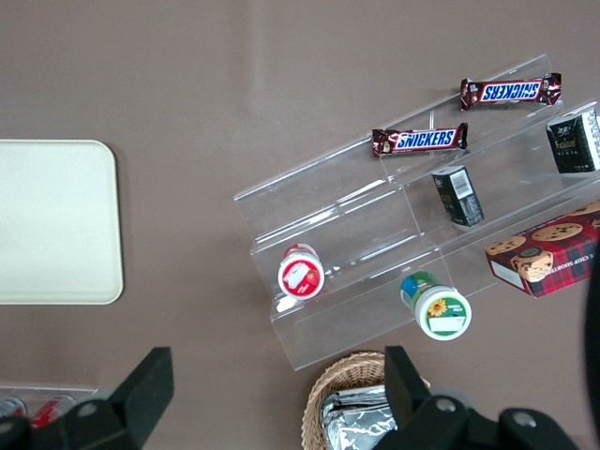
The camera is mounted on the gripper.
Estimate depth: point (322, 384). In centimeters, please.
Approximately 56.6 centimeters.
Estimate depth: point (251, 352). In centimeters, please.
Approximately 60.1 centimeters.
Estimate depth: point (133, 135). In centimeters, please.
Approximately 55.7 centimeters.
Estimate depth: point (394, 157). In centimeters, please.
Approximately 55.5 centimeters.
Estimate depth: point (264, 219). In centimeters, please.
Approximately 57.0 centimeters.
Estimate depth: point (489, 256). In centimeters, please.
Approximately 43.0 centimeters.
